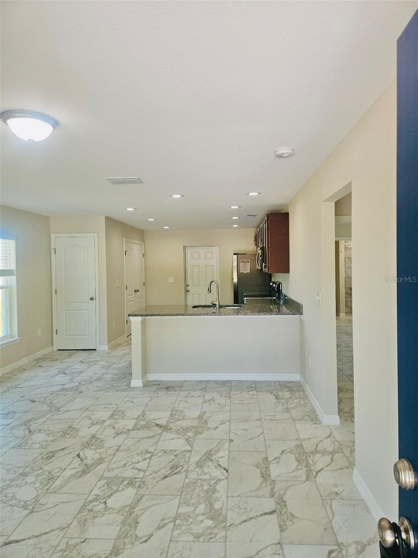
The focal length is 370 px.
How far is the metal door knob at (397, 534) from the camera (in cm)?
82.6
